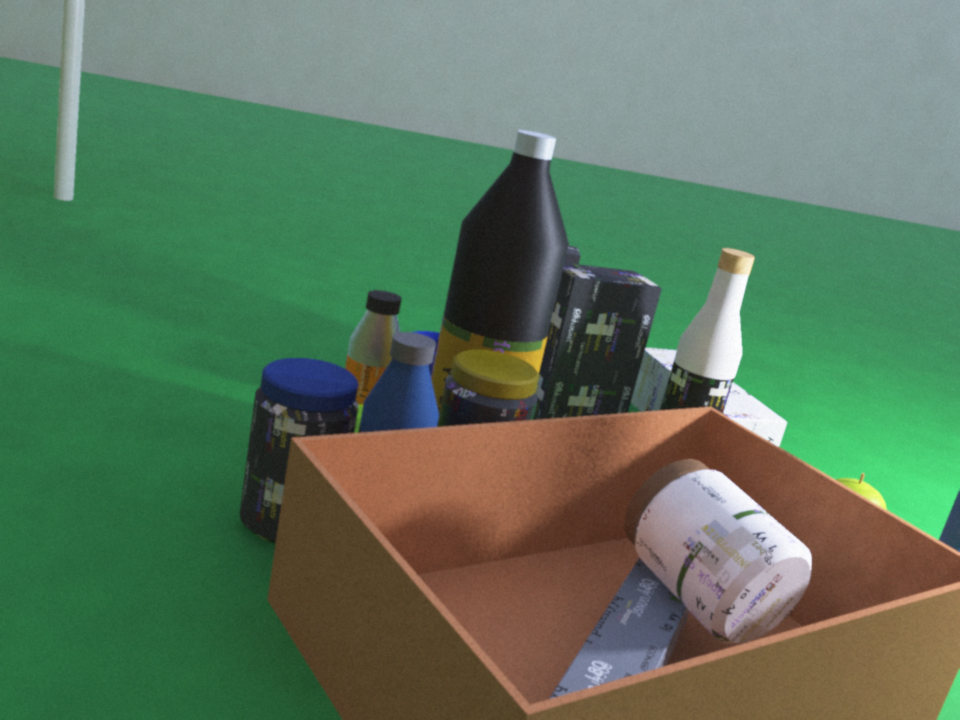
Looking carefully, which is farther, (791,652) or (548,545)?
(548,545)

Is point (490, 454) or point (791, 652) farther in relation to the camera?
point (490, 454)

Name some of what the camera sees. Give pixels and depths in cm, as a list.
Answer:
- box [595, 342]: 95.3 cm

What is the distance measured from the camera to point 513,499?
28.14 inches

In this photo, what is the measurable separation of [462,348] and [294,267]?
0.691 m

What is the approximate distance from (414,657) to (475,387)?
9.94 inches

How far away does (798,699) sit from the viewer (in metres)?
0.524

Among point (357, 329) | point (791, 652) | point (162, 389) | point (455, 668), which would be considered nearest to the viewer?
point (455, 668)

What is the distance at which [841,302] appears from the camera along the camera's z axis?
6.392 ft

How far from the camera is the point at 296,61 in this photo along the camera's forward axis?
3.063 meters

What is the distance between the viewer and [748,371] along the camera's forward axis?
4.438ft

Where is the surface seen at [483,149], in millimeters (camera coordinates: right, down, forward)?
(12, -694, 3139)

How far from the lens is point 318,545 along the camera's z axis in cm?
56.4

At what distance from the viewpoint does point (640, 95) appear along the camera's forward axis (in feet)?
10.860

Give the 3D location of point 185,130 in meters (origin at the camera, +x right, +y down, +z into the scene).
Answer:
(-0.716, -0.558, 2.315)

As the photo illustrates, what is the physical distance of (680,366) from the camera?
0.914 meters

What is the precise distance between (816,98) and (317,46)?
5.830ft

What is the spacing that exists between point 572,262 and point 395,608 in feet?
1.892
